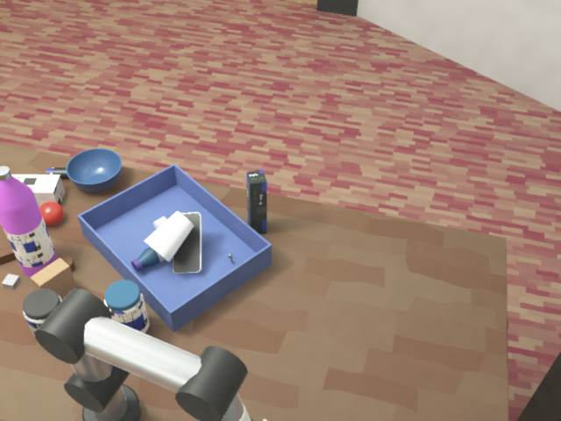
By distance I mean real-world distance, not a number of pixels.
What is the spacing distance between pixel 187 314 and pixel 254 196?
32.9 cm

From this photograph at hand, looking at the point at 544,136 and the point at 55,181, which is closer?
the point at 55,181

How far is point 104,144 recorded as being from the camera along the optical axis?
319.1 centimetres

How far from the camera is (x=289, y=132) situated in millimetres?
3290

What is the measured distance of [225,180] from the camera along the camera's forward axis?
9.888ft

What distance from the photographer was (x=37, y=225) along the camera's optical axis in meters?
1.408

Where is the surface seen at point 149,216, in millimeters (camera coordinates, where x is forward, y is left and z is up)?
(1652, 353, -15)

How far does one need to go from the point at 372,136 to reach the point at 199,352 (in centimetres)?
214.7

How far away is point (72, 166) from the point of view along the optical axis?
1.722 m

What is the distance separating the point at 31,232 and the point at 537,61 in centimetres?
296.7

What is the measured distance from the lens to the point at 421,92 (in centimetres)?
357.0

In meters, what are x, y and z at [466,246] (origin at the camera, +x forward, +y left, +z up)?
(1.600, -0.486, -0.093)

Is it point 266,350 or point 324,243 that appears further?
point 324,243

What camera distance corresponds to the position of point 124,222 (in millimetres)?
1634

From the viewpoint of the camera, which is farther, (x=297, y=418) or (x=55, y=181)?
(x=55, y=181)

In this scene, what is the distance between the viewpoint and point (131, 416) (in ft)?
4.004

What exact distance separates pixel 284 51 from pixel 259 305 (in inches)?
106.34

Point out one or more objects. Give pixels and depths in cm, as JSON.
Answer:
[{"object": "cup", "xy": [170, 236], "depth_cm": 144.6}, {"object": "block", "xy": [11, 281], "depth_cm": 147.2}]
